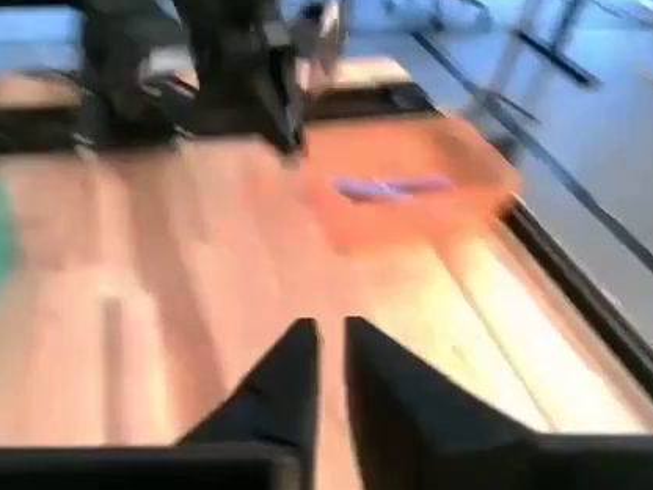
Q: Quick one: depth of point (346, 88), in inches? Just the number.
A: 27.1
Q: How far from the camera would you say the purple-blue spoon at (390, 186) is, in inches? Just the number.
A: 22.4
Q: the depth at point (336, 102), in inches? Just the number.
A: 26.2
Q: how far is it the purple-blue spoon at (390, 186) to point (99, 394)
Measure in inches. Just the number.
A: 14.2
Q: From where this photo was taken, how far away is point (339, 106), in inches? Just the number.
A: 26.0
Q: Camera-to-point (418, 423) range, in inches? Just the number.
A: 2.5
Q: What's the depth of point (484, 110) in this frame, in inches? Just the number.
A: 101.1
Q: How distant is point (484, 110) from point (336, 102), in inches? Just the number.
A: 82.7
